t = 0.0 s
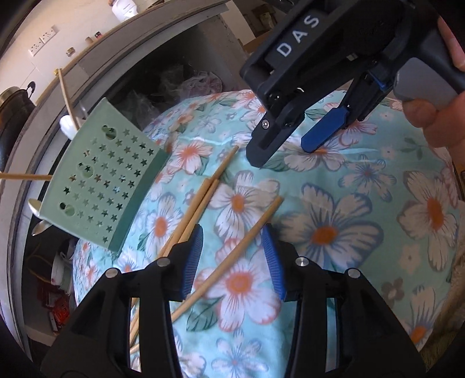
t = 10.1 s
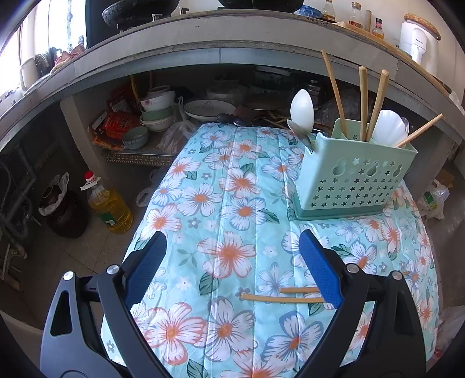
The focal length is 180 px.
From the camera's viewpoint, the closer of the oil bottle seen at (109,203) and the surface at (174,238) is the surface at (174,238).
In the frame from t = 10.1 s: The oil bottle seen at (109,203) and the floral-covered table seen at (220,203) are 0.636 metres apart.
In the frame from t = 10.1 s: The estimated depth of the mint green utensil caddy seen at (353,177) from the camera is 0.195 metres.
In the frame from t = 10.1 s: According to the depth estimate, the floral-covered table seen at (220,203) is 0.264 metres from the camera.
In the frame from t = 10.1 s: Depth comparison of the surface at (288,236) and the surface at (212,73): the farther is the surface at (212,73).
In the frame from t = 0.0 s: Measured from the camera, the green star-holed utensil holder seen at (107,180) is 0.195 metres away.
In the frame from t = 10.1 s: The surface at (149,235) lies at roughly 0.220 metres from the camera.
